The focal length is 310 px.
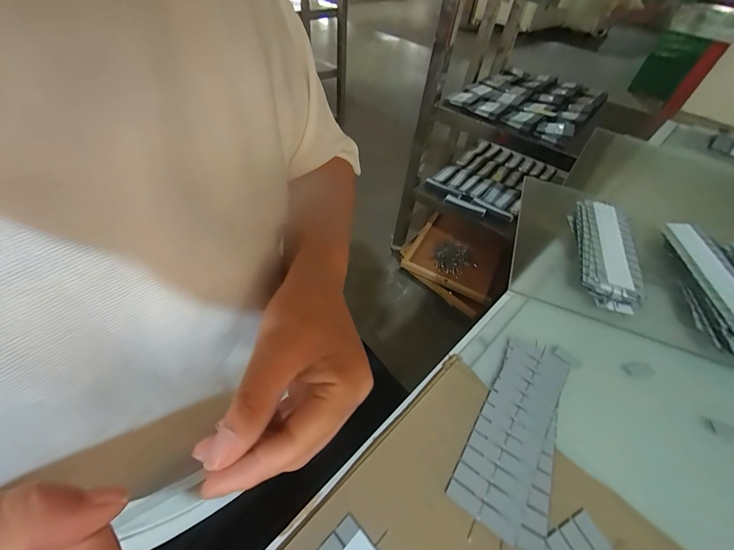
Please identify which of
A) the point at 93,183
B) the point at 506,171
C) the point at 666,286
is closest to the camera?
the point at 93,183

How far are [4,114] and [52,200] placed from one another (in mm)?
31

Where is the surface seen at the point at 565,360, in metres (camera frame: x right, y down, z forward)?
(0.154, 0.066, 0.241)

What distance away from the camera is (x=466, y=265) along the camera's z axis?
1188 mm

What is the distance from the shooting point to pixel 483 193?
3.520 feet

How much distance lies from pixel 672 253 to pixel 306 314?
37.4cm

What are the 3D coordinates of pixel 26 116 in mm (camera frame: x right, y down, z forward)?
(-128, -60, 117)

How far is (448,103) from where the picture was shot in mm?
862

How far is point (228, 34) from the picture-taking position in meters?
0.158

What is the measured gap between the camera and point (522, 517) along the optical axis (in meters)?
0.171

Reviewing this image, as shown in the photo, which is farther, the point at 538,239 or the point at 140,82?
the point at 538,239

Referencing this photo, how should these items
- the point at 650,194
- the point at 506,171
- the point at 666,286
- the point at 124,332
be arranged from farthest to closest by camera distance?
the point at 506,171
the point at 650,194
the point at 666,286
the point at 124,332

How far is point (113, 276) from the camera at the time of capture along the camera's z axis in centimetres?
14.8

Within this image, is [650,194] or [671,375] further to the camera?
[650,194]

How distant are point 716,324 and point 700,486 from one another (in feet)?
0.412

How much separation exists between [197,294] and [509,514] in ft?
0.693

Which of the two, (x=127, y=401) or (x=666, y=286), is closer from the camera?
(x=127, y=401)

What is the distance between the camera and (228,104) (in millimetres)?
169

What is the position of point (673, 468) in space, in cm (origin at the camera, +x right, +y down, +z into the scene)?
(21.8, 13.8, 22.2)

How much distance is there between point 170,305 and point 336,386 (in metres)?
0.099

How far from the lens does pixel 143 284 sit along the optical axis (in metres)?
0.156

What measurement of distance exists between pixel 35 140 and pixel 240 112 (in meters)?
0.089

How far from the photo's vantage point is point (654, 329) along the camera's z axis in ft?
0.840
